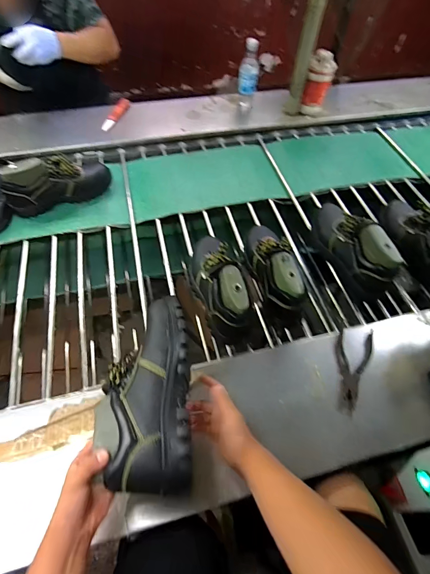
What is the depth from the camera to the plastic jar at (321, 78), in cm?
120.6
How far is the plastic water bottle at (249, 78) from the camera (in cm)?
124.3
